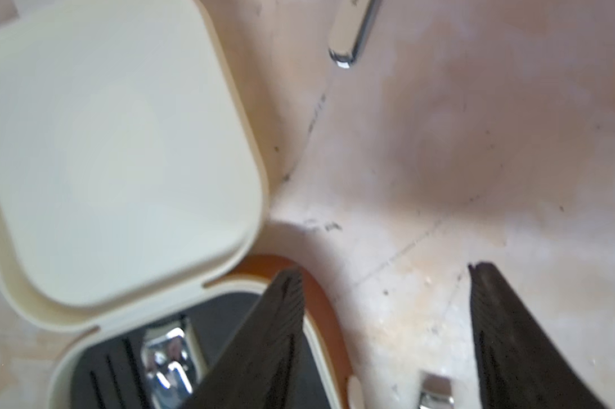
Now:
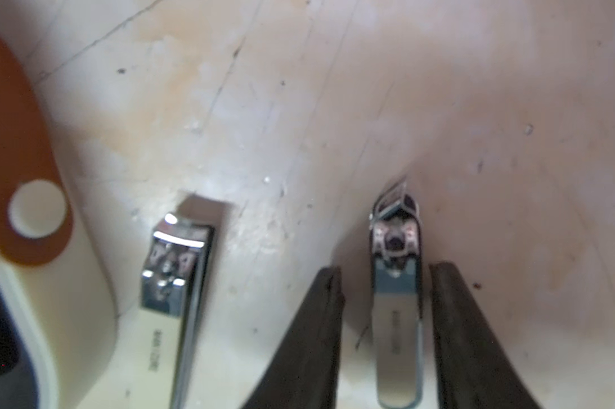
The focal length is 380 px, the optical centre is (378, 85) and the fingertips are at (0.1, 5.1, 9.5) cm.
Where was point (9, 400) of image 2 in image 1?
out of view
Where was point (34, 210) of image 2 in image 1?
[356, 400]
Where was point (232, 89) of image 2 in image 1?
[457, 302]
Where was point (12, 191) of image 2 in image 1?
[346, 391]
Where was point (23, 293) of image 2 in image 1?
out of view
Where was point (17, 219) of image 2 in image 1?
out of view
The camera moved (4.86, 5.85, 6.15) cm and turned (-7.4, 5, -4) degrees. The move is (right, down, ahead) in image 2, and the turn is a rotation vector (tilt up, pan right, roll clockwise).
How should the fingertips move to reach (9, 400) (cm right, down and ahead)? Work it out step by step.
In image 1: out of view, so can't triangulate
Depth by eye ~ 8.8 cm
Right of the camera ~ -8.6 cm
Down from the camera ~ 6.9 cm
From the fingertips = (right, down, depth) - fingertips = (-8.6, 6.9, 8.8) - (0.1, 5.1, 9.5) = (-8.7, 1.8, -0.7) cm
Would closing now pinch that exact spot? no
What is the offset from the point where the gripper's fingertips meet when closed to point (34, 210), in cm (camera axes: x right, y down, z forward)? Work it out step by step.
In image 1: (356, 400)
Lens distortion: small
With the camera's turn undone = (356, 400) rotated by (7.4, -5, 4) degrees = (307, 324)
Disparity in x = 307 - 34 = 273 px
Pixels from centre = 307 - 378 = -71 px
Depth = (focal length * move right - pixels from centre * move ahead) / disparity = (380 * 4.86 - (-71) * 6.15) / 273 = (1846.8 - (-436.65)) / 273 = 2283.45 / 273 = 8.4 cm
Right of the camera ~ -7.6 cm
Down from the camera ~ 2.6 cm
From the fingertips = (right, down, depth) - fingertips = (-7.6, 2.6, 8.4) - (0.1, 5.1, 9.5) = (-7.7, -2.5, -1.1) cm
Would closing now pinch that exact spot? no
